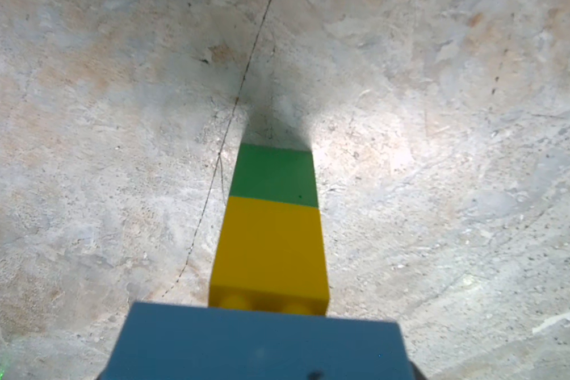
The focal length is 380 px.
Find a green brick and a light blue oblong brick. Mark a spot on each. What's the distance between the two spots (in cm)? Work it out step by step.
Green brick: pixel (275, 172), depth ≈ 14.4 cm
Light blue oblong brick: pixel (259, 361), depth ≈ 7.7 cm
Offset across the image ≈ 3.4 cm
Depth offset = 14.4 - 7.7 = 6.7 cm
Straight-line distance = sqrt(offset across the image^2 + depth offset^2) = sqrt(3.4^2 + 6.7^2) = 7.5 cm
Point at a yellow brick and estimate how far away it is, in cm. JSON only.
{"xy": [267, 250], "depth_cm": 10.7}
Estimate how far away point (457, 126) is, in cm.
15.4
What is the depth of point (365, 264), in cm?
19.0
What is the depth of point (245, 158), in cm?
15.1
